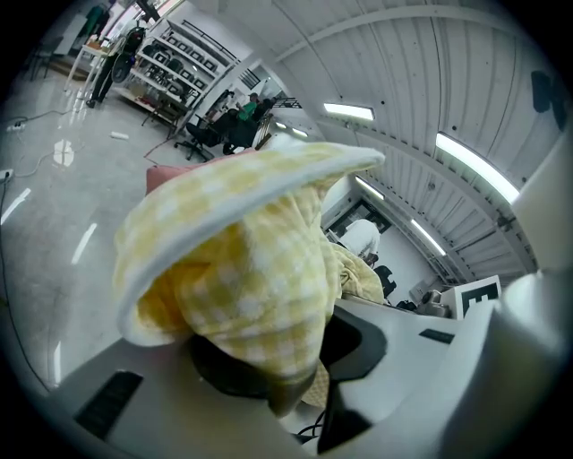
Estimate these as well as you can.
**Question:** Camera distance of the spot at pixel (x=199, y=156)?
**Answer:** 2.12 m

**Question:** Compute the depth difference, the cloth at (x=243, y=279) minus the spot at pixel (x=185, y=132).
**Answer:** -1.97 m

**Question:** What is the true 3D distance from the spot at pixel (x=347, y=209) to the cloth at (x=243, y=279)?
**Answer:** 4.81 m

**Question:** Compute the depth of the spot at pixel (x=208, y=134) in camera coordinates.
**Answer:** 1.80 m

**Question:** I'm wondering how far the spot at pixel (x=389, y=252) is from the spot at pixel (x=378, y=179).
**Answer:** 2.35 m

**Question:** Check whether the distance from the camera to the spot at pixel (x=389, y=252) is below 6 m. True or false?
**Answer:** True

